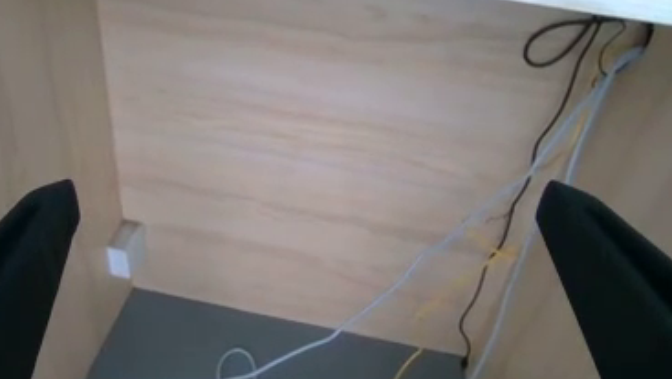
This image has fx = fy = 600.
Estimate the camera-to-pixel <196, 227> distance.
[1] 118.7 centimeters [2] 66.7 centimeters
1
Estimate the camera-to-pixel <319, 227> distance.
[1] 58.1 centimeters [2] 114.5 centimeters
2
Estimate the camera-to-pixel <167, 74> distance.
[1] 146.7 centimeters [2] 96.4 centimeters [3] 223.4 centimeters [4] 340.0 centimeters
2
